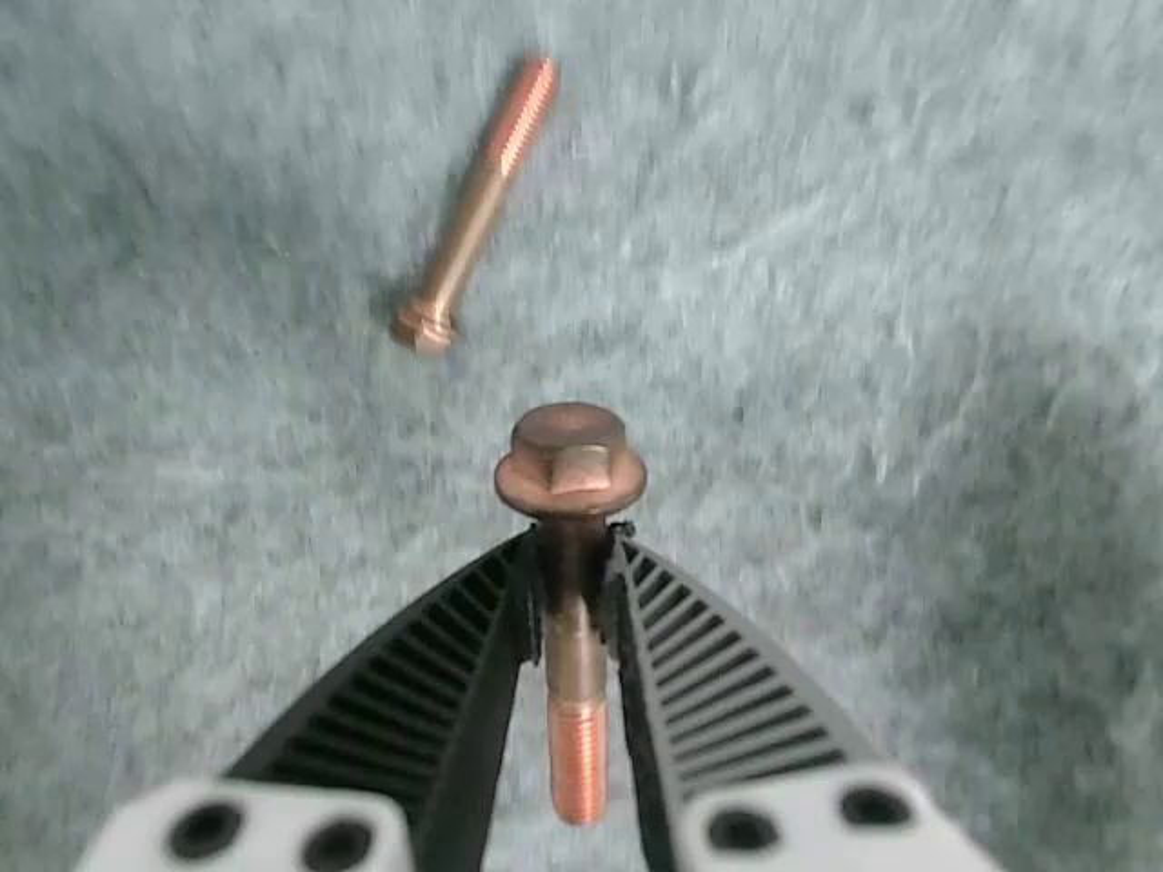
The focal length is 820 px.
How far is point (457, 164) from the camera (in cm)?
20.3
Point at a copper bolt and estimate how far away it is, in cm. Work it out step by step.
Pixel: (426, 318)
Opposite edges: (414, 349), (555, 70)
Size in pixels = sqrt((555 - 414)^2 + (349 - 70)^2) = 313 px
True size: about 7.4 cm
Distance from the camera = focal length * true size / size in pixels = 820 * 7.4 / 313 = 19.4 cm
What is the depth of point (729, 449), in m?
0.211
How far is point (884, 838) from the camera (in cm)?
7.0
